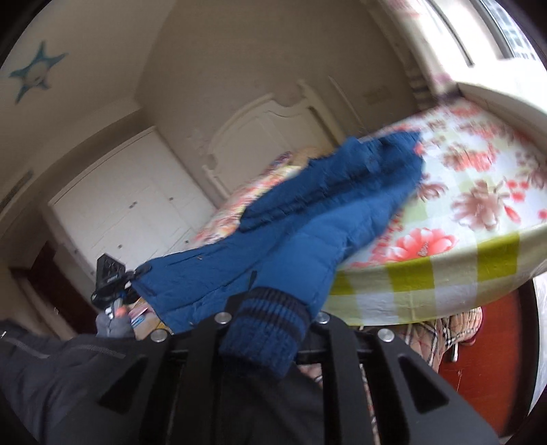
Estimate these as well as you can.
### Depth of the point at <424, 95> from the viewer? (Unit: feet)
2.2 feet

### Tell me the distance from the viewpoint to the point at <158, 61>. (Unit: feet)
5.1 feet

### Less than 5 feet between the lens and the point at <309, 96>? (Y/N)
Y

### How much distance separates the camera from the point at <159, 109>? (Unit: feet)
6.7 feet

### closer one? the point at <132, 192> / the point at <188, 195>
the point at <132, 192>

